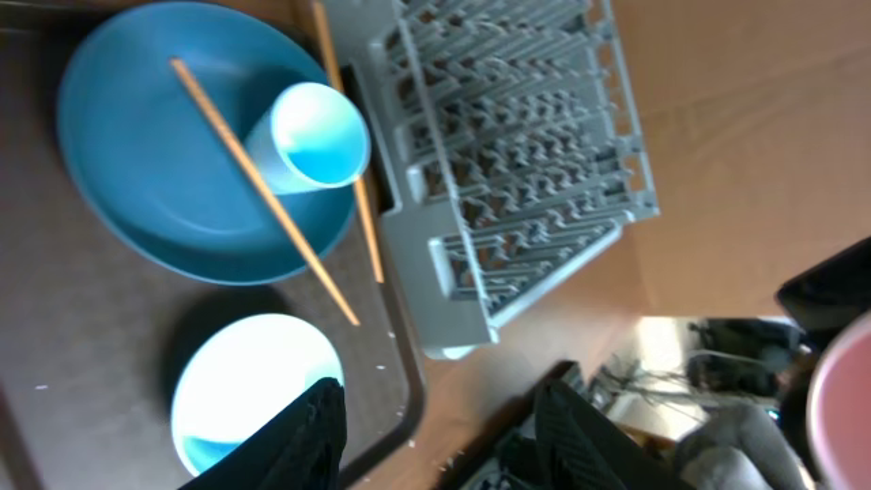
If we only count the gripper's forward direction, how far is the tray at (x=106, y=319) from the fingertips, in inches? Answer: That'd be 6.5 inches.
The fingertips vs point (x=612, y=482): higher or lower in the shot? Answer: In the shot, the fingertips appear higher than point (x=612, y=482).
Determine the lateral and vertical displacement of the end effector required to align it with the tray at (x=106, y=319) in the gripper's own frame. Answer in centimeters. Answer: The alignment correction needed for the tray at (x=106, y=319) in the gripper's own frame is 21.8 centimeters to the left and 9.8 centimeters down.
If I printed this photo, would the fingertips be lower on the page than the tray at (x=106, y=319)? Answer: Yes.
